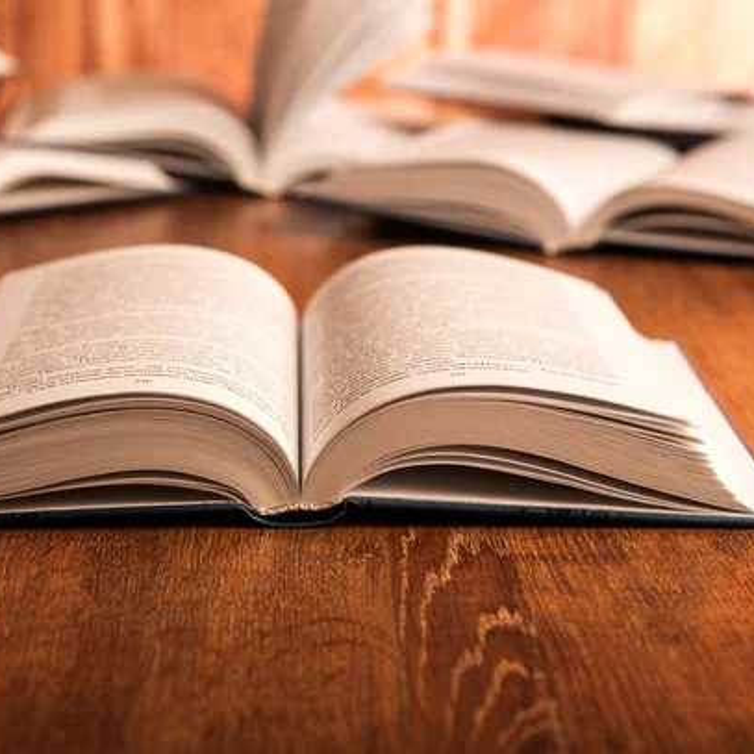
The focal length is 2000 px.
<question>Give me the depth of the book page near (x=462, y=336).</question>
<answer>Looks like 66.0 centimetres.</answer>
